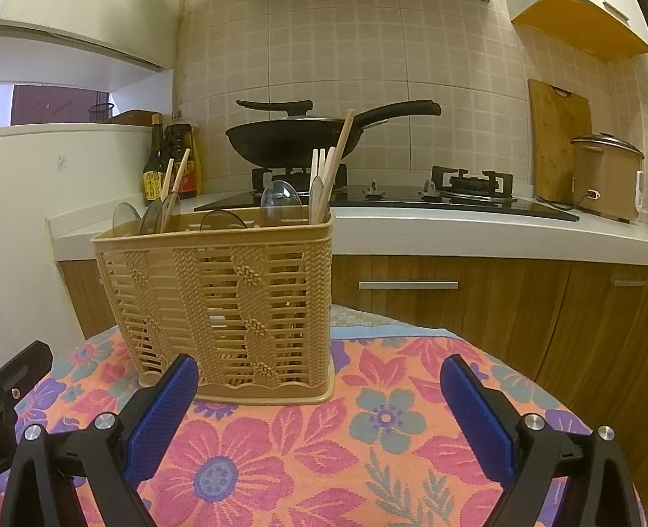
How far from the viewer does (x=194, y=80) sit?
866 millimetres

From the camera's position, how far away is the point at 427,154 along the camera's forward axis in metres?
0.90

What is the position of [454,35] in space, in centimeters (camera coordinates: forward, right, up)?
(73.8, 45.0, 79.4)

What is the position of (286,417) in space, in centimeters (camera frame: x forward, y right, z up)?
(21.1, -3.0, -12.0)

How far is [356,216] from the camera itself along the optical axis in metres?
0.39

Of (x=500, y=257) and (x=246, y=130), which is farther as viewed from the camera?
(x=246, y=130)

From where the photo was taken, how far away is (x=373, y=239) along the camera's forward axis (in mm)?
385

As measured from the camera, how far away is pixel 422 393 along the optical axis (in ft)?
0.75

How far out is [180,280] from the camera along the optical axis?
0.611ft

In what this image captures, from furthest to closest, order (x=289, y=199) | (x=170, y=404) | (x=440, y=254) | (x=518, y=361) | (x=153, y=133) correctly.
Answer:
(x=153, y=133)
(x=518, y=361)
(x=440, y=254)
(x=289, y=199)
(x=170, y=404)

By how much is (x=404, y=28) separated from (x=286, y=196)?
955mm

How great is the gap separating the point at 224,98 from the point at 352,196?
0.69 metres

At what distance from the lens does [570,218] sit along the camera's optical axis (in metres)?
0.42

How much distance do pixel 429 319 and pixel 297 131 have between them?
41.3 cm

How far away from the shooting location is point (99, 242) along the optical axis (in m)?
0.18

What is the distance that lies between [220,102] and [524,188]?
3.659 feet

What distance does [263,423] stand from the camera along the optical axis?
0.669 ft

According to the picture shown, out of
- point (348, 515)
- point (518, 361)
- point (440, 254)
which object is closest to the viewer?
point (348, 515)

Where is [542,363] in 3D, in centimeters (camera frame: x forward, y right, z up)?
(45.0, 43.2, -19.1)

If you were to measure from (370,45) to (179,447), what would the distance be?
1093mm

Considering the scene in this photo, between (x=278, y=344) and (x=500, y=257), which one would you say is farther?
(x=500, y=257)

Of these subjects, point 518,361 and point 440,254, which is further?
point 518,361

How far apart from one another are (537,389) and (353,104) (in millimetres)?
918
